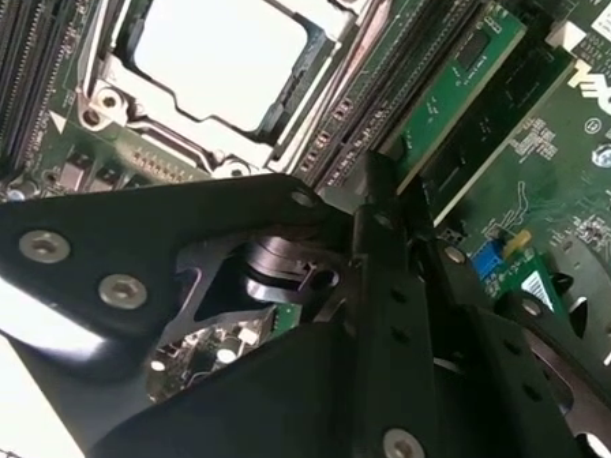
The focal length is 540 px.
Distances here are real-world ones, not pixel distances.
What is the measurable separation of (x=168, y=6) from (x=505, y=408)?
0.453 feet

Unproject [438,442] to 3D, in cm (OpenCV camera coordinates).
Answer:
(1.7, 2.7, 6.8)

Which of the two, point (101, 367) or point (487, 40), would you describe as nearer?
point (101, 367)

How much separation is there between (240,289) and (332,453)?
51mm

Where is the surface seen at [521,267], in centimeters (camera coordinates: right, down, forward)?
(7.0, 1.3, 17.0)

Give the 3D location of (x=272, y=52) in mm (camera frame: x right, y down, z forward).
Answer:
(-10, -52, 159)

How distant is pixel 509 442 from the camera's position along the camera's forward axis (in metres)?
0.07

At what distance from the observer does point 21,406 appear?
0.244ft

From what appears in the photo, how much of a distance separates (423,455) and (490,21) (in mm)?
123

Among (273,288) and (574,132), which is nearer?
(273,288)

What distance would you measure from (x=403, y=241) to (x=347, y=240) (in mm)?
13

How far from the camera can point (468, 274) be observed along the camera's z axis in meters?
0.12

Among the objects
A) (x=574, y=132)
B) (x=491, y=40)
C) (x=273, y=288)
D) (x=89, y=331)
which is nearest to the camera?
(x=89, y=331)

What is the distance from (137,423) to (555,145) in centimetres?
15.4

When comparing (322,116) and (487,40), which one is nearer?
(487,40)

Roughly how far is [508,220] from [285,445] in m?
0.14

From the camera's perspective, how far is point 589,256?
5.87 inches

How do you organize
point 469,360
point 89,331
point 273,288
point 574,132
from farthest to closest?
point 574,132
point 273,288
point 469,360
point 89,331

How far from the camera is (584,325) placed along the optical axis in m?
0.14

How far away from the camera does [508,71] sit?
0.500 ft

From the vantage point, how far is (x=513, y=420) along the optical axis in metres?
0.08

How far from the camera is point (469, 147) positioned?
15.5 cm

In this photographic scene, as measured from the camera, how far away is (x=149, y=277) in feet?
0.26
